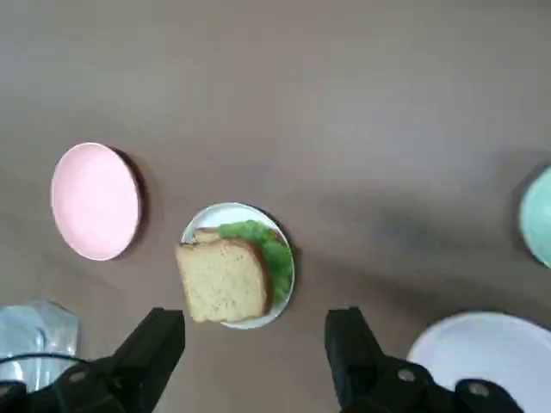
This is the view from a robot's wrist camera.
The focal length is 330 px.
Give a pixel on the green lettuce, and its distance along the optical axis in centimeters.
[274, 255], 43.5 cm
